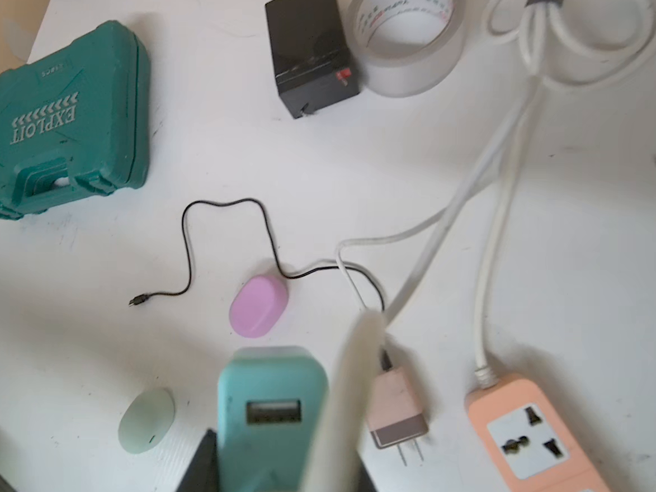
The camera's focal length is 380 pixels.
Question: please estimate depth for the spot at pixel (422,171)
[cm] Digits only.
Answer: 34.2

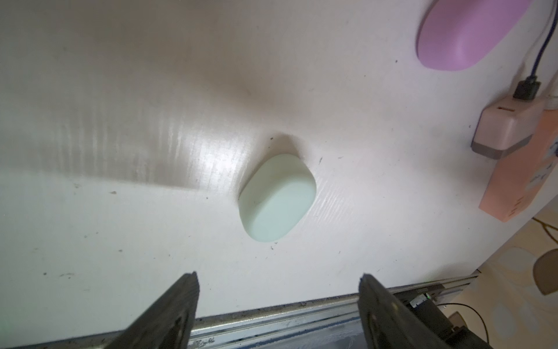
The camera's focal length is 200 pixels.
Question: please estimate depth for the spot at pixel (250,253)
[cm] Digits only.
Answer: 17.4

